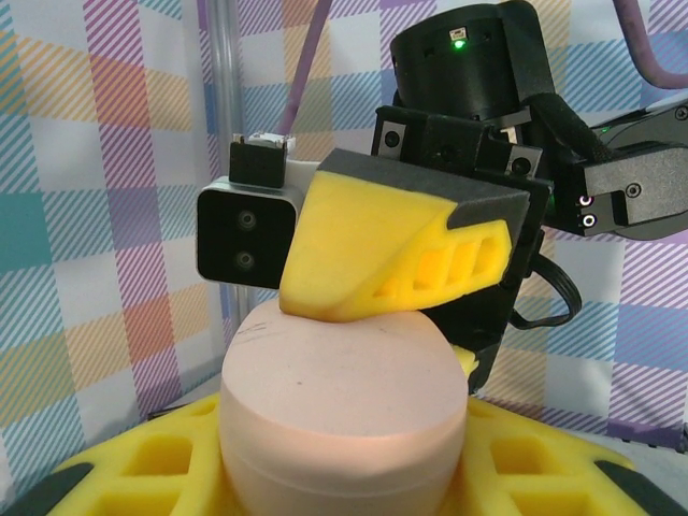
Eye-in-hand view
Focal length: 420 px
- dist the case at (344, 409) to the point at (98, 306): 623 mm
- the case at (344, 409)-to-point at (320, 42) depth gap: 644 mm
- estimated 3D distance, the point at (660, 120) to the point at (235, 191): 189 mm
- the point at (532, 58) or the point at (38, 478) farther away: The point at (38, 478)
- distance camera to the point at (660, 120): 187 mm
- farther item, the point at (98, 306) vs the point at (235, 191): The point at (98, 306)
